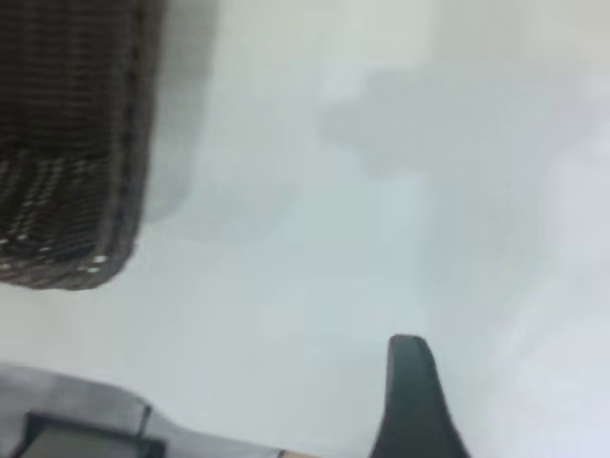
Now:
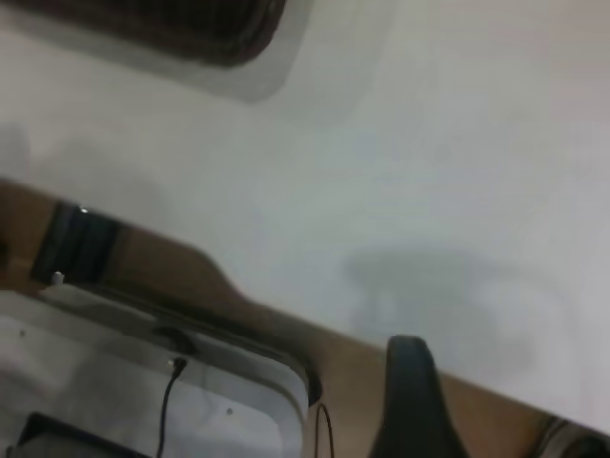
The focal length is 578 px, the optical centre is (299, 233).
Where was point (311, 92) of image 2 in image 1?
[217, 203]
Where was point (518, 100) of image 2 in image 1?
[475, 189]
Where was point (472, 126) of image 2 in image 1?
[420, 225]
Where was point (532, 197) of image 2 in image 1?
[496, 299]
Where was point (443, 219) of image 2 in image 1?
[394, 331]
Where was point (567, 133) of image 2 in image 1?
[539, 223]
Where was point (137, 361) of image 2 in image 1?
hidden
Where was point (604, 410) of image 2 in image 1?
out of view
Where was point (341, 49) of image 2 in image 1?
[245, 146]
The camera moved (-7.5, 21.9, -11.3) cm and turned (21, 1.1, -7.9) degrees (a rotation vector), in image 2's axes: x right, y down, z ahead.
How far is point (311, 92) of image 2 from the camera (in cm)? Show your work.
Same point in image 1: (217, 203)
Lens distortion: small
Without the rotation = (217, 203) rotated by (-21, -1.1, 7.9) degrees = (191, 408)
Shift in y = 408 - 92 = 316 px
Pixels from centre = 408 - 233 = 175 px
Depth = (focal length * move down - pixels from centre * move ahead) / shift = (578 * 21.9 - 175 * (-11.3)) / 316 = (12658.2 - (-1977.5)) / 316 = 14635.7 / 316 = 46.3 cm
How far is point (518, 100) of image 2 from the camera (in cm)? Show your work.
Same point in image 1: (475, 189)
Lens distortion: small
Without the rotation = (475, 189) rotated by (-21, -1.1, 7.9) degrees = (460, 430)
Shift in y = 430 - 100 = 330 px
Pixels from centre = 430 - 233 = 197 px
Depth = (focal length * move down - pixels from centre * move ahead) / shift = (578 * 21.9 - 197 * (-11.3)) / 330 = (12658.2 - (-2226.1)) / 330 = 14884.3 / 330 = 45.1 cm
